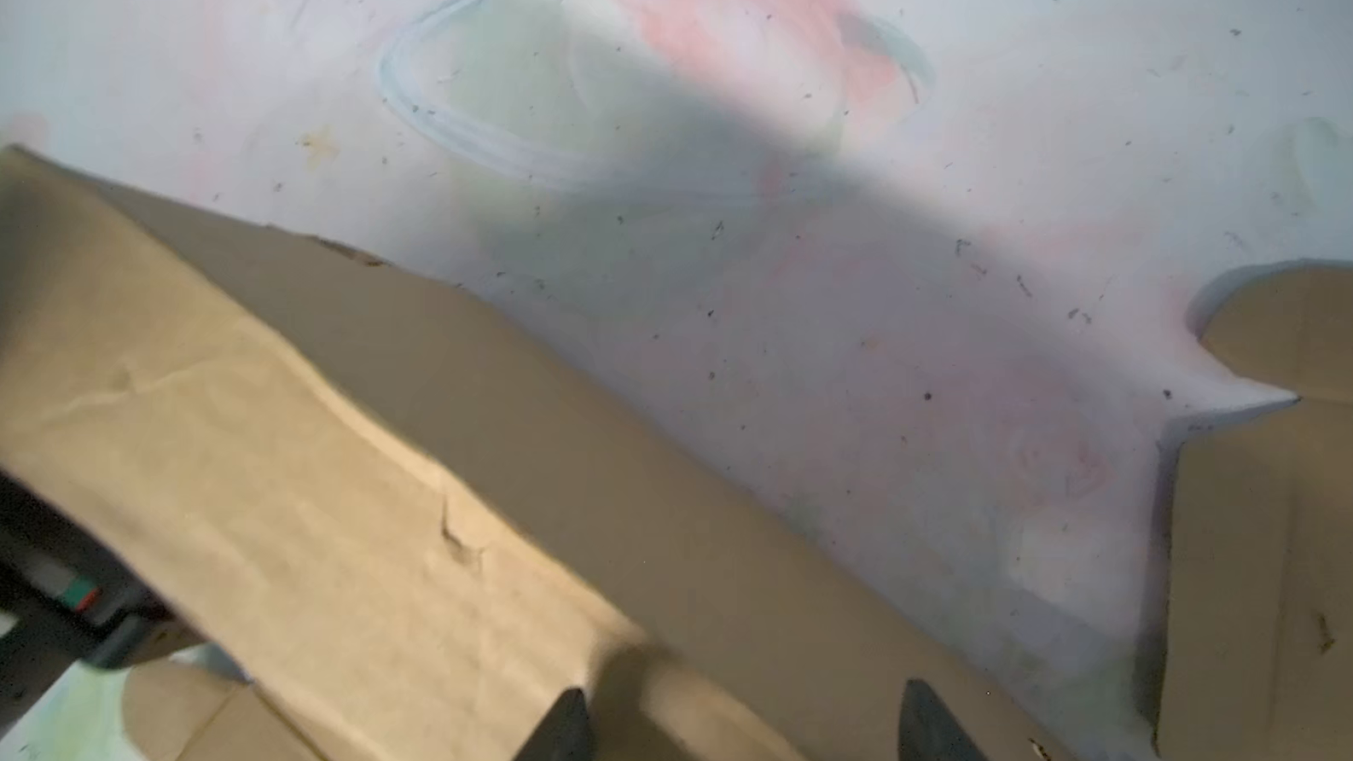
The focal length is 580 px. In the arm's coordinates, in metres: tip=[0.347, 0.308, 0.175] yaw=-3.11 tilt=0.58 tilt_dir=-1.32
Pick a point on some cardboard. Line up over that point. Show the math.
Cardboard: at (1351, 698)
Spot straight below the gripper: (731, 717)
Gap right in the image ≈ 0.217 m
Gap up in the image ≈ -0.048 m (measured in the arm's xy plane; from this camera angle, the point appears above the landing spot)
Image right, in the arm's axes = (cos(yaw), sin(yaw)) = (cos(-3.11), sin(-3.11)) = (-1.000, -0.032)
Image up, in the arm's axes = (-sin(yaw), cos(yaw)) = (0.032, -1.000)
Move = gap right × image right + gap up × image up = 0.217 × (-1.000, -0.032) + (-0.048) × (0.032, -1.000) = (-0.219, 0.041) m
New position = tip + move = (0.347, 0.308) + (-0.219, 0.041) = (0.128, 0.349) m
Length of the move = √((-0.219)² + 0.041²) = 0.223 m
Already lined up (within 0.02 m)? 0.223 ≥ 0.02, so no
